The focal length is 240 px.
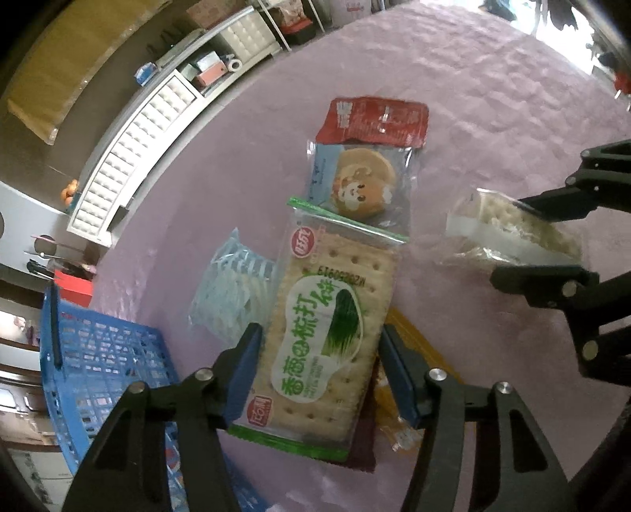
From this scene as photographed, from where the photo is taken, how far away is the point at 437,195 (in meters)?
0.140

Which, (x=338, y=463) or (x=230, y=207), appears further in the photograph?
(x=230, y=207)

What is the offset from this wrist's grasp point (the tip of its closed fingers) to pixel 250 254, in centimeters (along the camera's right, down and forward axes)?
(-4.8, -4.2, 3.7)

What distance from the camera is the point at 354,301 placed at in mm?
105

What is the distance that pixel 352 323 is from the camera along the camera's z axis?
0.338ft

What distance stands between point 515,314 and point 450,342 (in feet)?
0.150

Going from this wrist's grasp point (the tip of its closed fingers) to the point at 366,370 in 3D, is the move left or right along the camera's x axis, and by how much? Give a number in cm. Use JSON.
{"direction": "right", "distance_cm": 2.1}

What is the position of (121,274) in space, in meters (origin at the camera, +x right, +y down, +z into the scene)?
(-0.270, 0.014, 0.249)

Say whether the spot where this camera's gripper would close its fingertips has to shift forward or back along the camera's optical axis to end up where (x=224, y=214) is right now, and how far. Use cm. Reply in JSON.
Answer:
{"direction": "forward", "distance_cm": 6.7}

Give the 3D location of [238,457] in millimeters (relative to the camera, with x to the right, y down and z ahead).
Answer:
(-64, 152, 137)

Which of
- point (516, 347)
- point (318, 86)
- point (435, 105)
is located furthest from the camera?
point (318, 86)

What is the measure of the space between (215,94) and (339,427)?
1535 mm

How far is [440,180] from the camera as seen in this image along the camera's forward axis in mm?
141

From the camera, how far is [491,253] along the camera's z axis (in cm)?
8.1

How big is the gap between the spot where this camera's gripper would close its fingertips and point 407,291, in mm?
55

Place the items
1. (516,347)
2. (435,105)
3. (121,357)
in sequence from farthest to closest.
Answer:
(435,105)
(121,357)
(516,347)

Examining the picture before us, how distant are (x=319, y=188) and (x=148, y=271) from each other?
215 millimetres

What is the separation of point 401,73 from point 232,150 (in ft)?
0.630

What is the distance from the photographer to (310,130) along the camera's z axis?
7.48 inches

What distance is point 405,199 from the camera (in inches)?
5.66

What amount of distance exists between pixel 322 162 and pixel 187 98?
1375 millimetres

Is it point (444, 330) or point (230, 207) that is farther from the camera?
point (230, 207)

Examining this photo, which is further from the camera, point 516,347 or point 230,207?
point 230,207

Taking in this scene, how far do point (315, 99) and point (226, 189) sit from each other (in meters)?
0.125

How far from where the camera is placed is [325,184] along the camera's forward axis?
0.461ft

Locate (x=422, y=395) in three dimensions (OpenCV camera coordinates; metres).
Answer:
(0.033, 0.042, 0.065)

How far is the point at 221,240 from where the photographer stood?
7.49 inches
